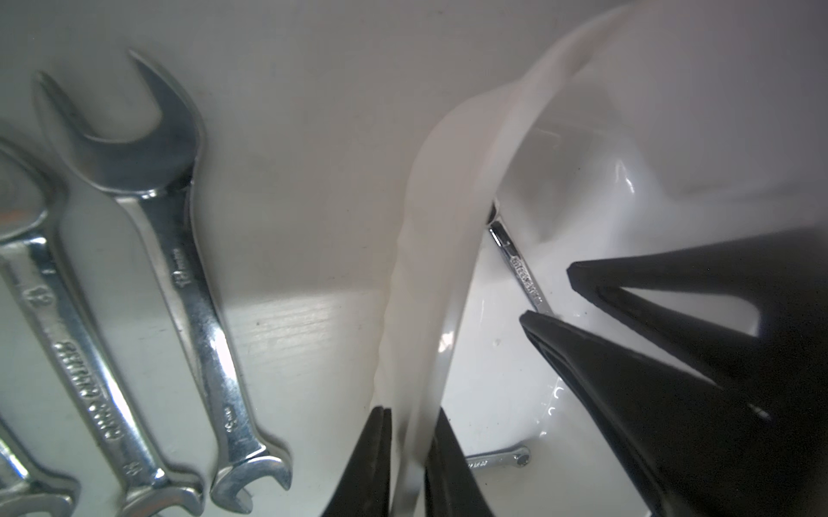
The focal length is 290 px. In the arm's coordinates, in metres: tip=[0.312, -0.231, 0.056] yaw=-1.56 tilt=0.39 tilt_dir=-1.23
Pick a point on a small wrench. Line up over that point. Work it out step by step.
Small wrench: at (515, 456)
Spot straight below the gripper: (375, 338)
Gap right in the image ≈ 0.094 m
Gap up in the image ≈ -0.111 m
Image right, in the arm's axes = (cos(yaw), sin(yaw)) = (cos(-1.56), sin(-1.56)) = (0.011, -1.000)
Image up, in the arm's axes = (-sin(yaw), cos(yaw)) = (1.000, 0.011)
Move = gap right × image right + gap up × image up = 0.094 × (0.011, -1.000) + (-0.111) × (1.000, 0.011) = (-0.110, -0.095) m
Goal = tip + move = (0.312, -0.231) + (-0.110, -0.095) = (0.202, -0.326) m
Length of the move = √((-0.110)² + (-0.095)²) = 0.145 m
Already lined up (within 0.02 m)? 0.145 ≥ 0.02, so no
